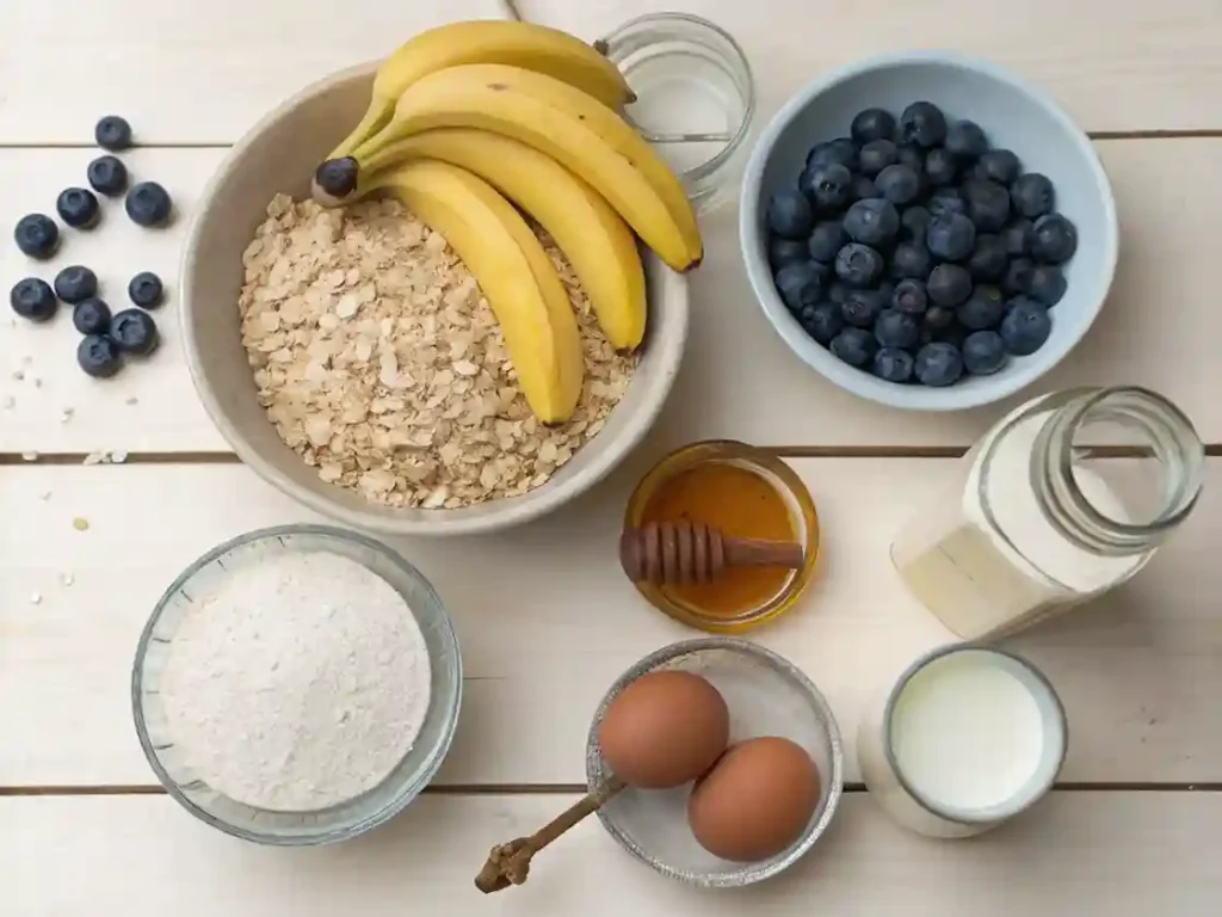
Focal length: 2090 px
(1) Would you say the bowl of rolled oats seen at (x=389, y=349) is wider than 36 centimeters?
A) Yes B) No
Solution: B
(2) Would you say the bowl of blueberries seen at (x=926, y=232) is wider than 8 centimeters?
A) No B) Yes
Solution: B
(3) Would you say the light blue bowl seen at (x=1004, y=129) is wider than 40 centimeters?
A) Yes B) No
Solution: B
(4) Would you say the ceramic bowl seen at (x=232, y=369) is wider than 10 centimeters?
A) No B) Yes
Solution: B
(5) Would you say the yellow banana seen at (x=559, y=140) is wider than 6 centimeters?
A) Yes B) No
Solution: B
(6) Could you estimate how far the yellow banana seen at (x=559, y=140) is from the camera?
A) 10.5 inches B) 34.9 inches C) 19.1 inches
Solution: B
